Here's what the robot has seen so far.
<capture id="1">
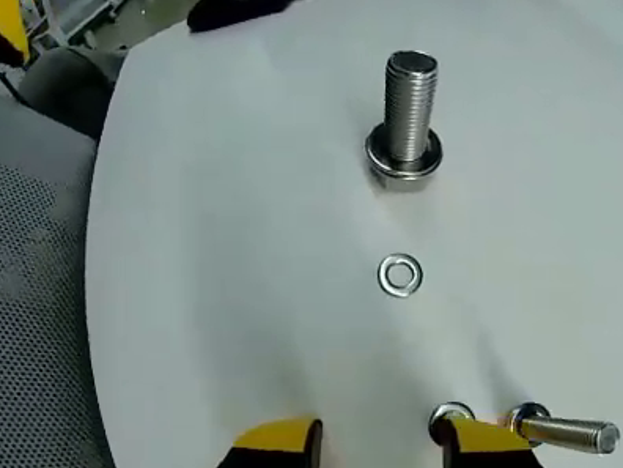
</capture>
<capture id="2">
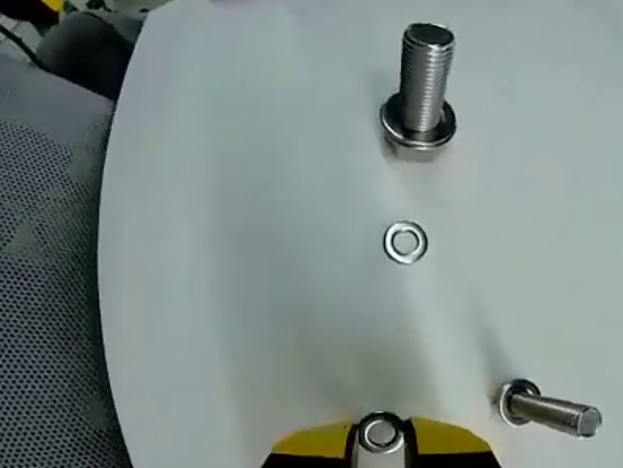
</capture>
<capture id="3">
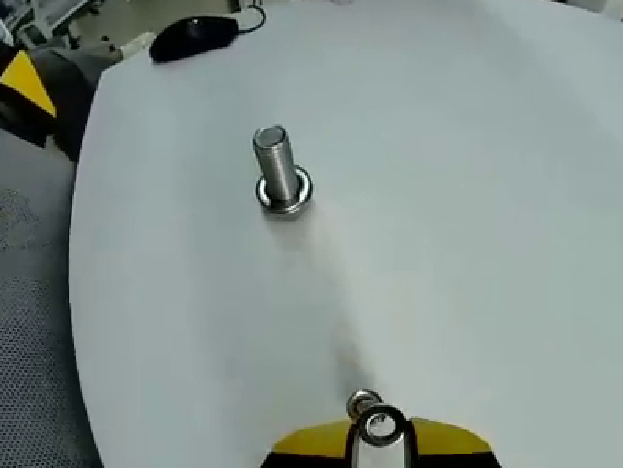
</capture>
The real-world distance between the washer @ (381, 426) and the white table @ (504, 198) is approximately 18.9 cm.
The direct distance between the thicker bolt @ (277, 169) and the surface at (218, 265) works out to 7.9 cm.
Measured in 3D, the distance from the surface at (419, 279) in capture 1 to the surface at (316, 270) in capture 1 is 4.6 cm.
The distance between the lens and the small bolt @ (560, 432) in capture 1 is 6.7 cm.
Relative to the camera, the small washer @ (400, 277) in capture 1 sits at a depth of 14.1 cm.
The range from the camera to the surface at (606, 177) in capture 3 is 22.3 cm.
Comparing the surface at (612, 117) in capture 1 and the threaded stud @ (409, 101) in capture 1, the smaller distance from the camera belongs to the threaded stud @ (409, 101) in capture 1.
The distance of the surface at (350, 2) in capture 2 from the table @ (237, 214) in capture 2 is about 20.4 cm.
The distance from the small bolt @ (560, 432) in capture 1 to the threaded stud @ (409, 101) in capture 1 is 12.8 cm.
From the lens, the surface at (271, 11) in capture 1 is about 27.8 cm away.
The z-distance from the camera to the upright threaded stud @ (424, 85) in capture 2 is 11.7 cm.
